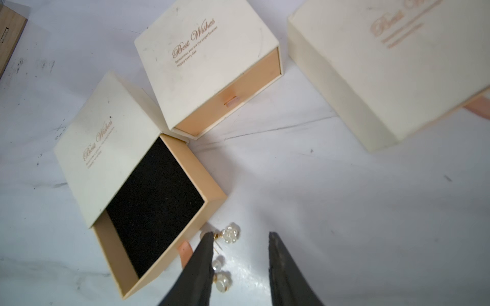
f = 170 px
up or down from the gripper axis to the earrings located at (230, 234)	down
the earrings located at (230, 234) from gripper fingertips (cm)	4
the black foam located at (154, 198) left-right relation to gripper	left
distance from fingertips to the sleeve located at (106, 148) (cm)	13
